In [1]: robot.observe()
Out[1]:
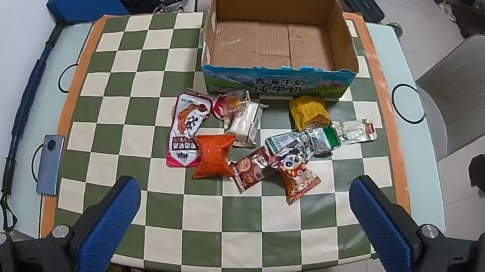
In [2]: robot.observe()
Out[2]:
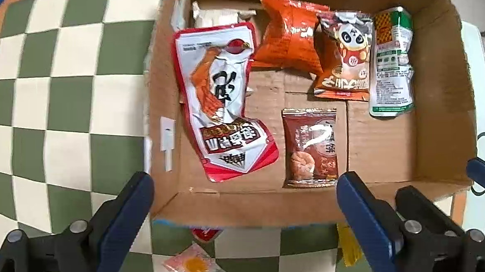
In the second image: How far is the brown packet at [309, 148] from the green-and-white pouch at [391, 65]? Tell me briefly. About 15.1 cm.
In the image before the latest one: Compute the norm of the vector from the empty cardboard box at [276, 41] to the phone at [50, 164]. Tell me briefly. 67.5 cm or so.
